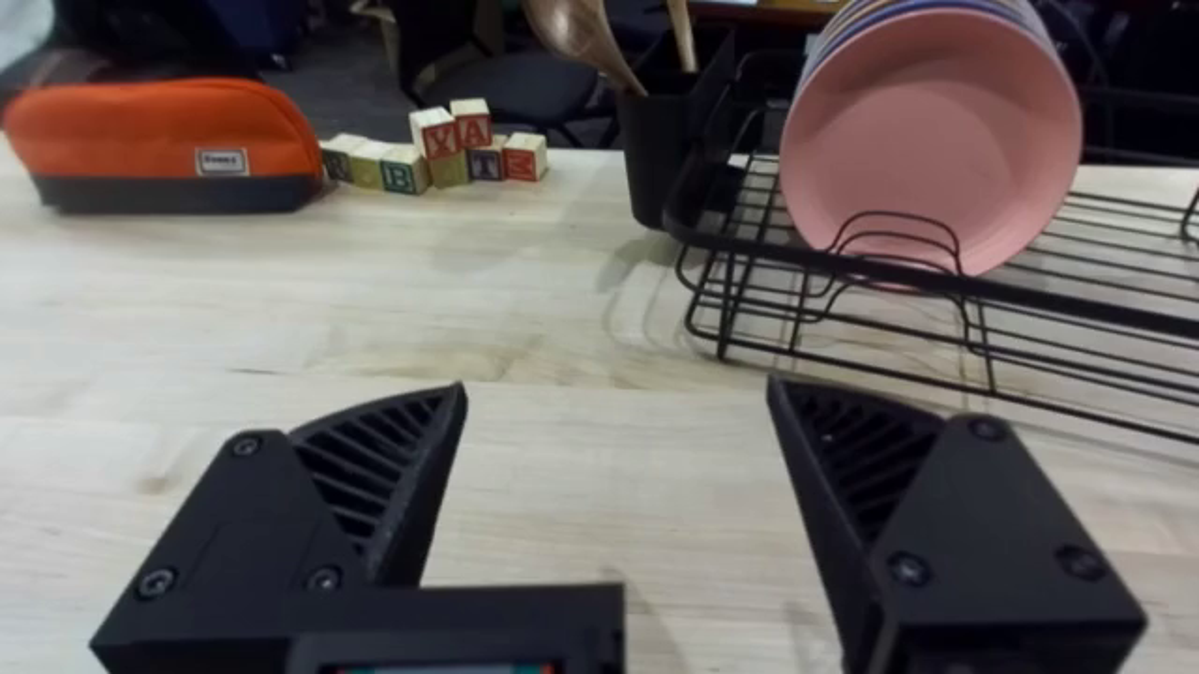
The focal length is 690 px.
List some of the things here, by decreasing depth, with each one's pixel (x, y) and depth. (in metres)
- black office chair: [540, 90], 1.899 m
- wooden letter block: [484, 163], 0.590 m
- wooden letter block: [336, 160], 0.584 m
- wooden letter block: [525, 154], 0.583 m
- wooden letter block: [446, 173], 0.580 m
- wooden letter block: [366, 158], 0.570 m
- wooden letter block: [473, 120], 0.566 m
- wooden letter block: [403, 167], 0.564 m
- wooden letter block: [433, 131], 0.551 m
- orange pencil case: [188, 145], 0.525 m
- black wire dish rack: [808, 315], 0.454 m
- pink plate: [963, 120], 0.436 m
- black utensil holder: [660, 128], 0.425 m

